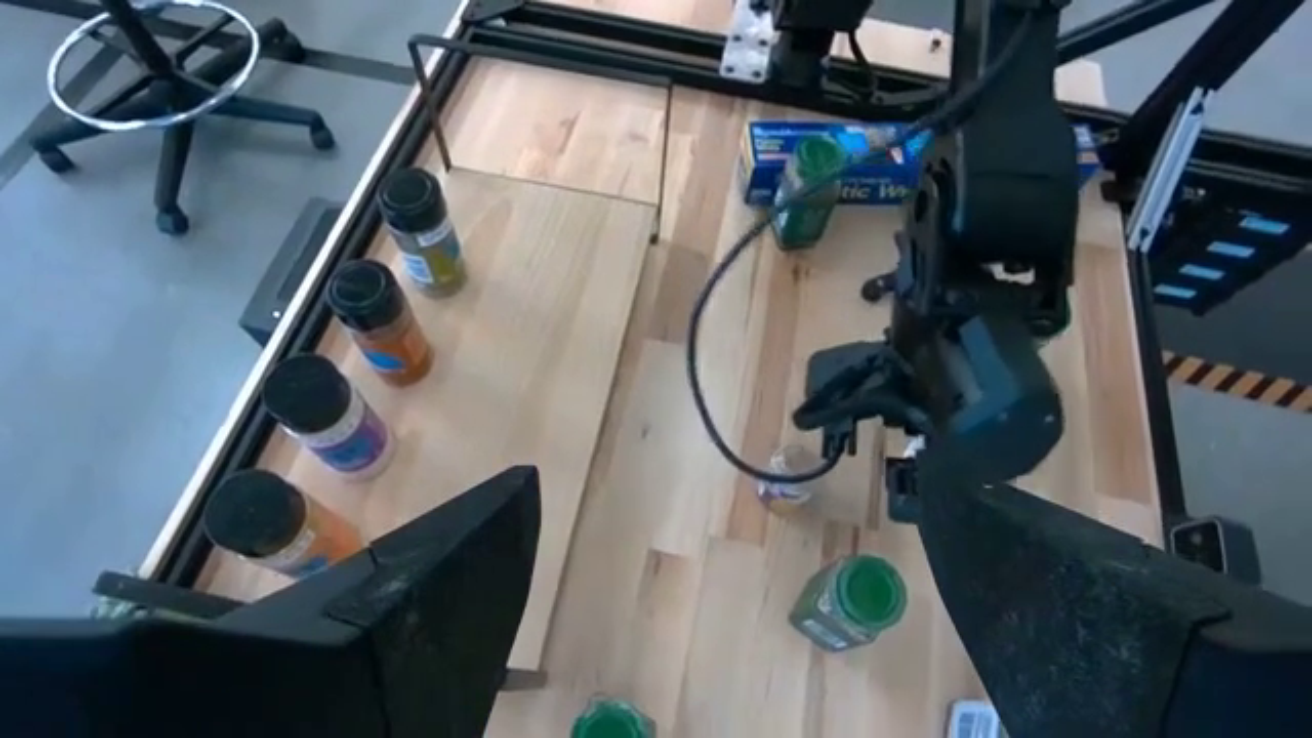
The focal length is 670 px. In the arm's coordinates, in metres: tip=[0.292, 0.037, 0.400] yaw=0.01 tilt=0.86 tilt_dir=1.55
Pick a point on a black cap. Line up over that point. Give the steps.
Black cap: at (253, 521)
Going straight down, the gripper lands at: (654, 687)
Gap right in the picture ≈ -0.218 m
Gap up in the picture ≈ 0.066 m
Picture right, in the arm's axes = (cos(yaw), sin(yaw)) = (cos(0.01), sin(0.01)) = (1.000, 0.010)
Picture up, in the arm's axes = (-sin(yaw), cos(yaw)) = (-0.010, 1.000)
Move = gap right × picture right + gap up × picture up = -0.218 × (1.000, 0.010) + 0.066 × (-0.010, 1.000) = (-0.219, 0.064) m
New position = tip + move = (0.292, 0.037) + (-0.219, 0.064) = (0.073, 0.101) m
Distance to move = √((-0.219)² + 0.064²) = 0.228 m
Lined up before moving (within 0.02 m)? 0.228 ≥ 0.02, so no
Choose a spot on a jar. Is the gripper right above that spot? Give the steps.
Jar: at (365, 298)
Going straight down, the gripper lands at: (654, 687)
Gap right in the picture ≈ -0.190 m
Gap up in the picture ≈ 0.212 m
Picture right, in the arm's axes = (cos(yaw), sin(yaw)) = (cos(0.01), sin(0.01)) = (1.000, 0.010)
Picture up, in the arm's axes = (-sin(yaw), cos(yaw)) = (-0.010, 1.000)
Move = gap right × picture right + gap up × picture up = -0.190 × (1.000, 0.010) + 0.212 × (-0.010, 1.000) = (-0.192, 0.210) m
New position = tip + move = (0.292, 0.037) + (-0.192, 0.210) = (0.100, 0.247) m
Distance to move = √((-0.192)² + 0.210²) = 0.285 m
Lined up (within 0.02 m)? 0.285 ≥ 0.02, so no
